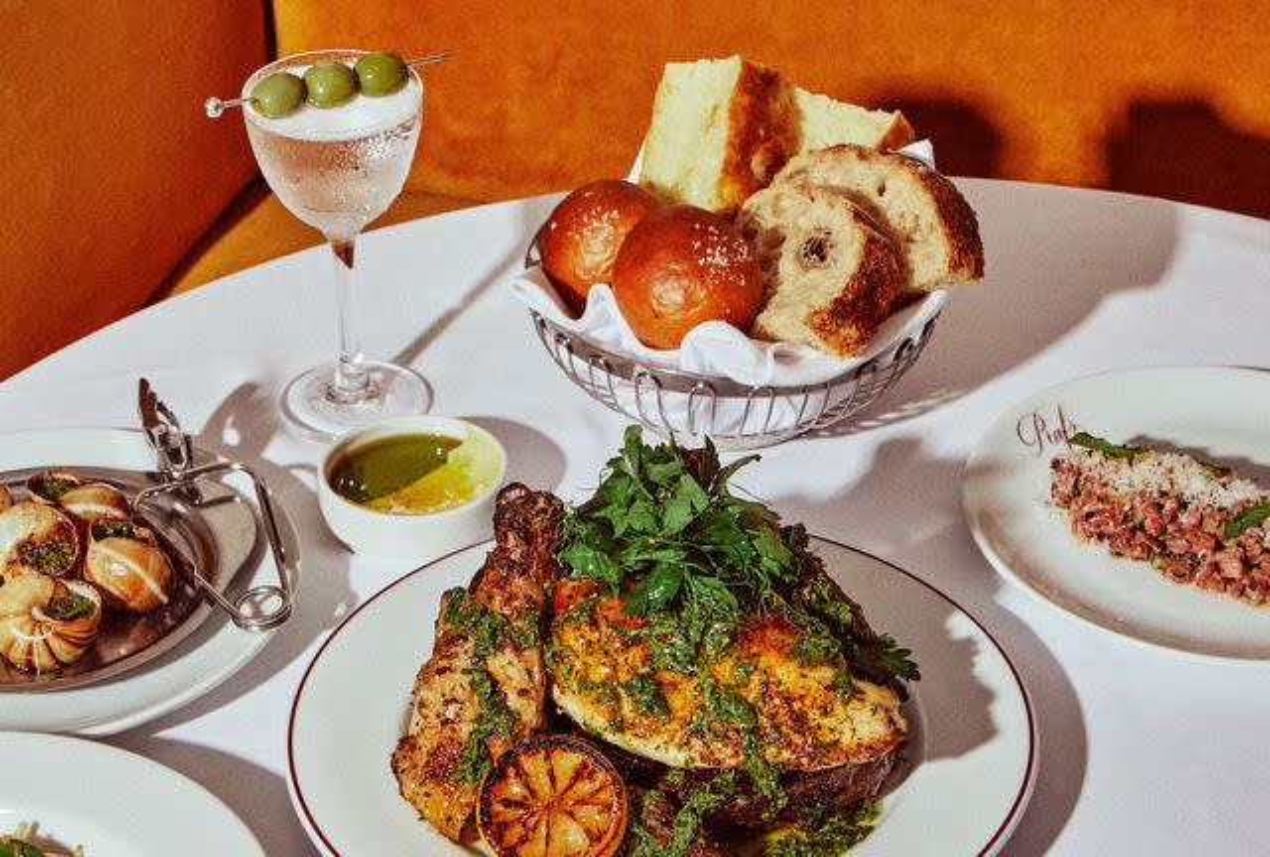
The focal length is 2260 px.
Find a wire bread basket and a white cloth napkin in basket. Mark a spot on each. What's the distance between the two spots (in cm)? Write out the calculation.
Wire bread basket: pixel (715, 391), depth: about 103.2 cm
White cloth napkin in basket: pixel (721, 352), depth: about 101.0 cm
Gap in the image plane: about 1.8 cm
Depth gap = 103.2 - 101.0 = 2.2 cm
Straight-line distance = sqrt(gap in the image plane^2 + depth gap^2) = sqrt(1.8^2 + 2.2^2) = 2.8 cm
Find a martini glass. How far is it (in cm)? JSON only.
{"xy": [342, 205], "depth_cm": 111.6}
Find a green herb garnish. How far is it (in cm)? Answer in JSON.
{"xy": [713, 586], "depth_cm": 85.4}
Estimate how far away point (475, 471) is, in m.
1.05
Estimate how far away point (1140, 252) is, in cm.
128.8
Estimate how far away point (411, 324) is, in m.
1.22
